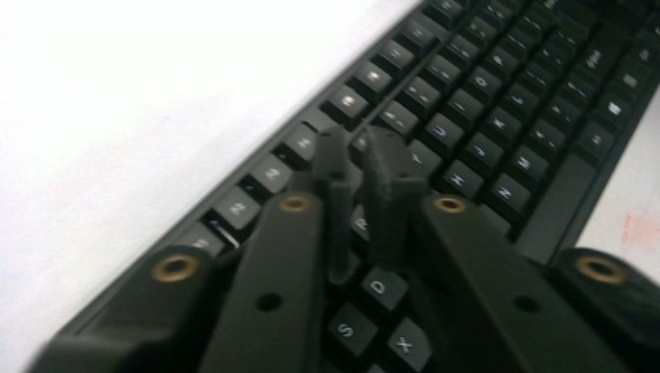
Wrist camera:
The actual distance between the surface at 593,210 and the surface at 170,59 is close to 22 centimeters.
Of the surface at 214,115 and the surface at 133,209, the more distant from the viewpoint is the surface at 214,115.
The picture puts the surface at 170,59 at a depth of 18 centimeters.
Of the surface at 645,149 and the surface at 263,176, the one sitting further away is the surface at 645,149.
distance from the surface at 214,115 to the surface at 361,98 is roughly 7 centimeters
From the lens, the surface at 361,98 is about 15 centimeters away.
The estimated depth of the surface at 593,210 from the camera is 15 centimeters.
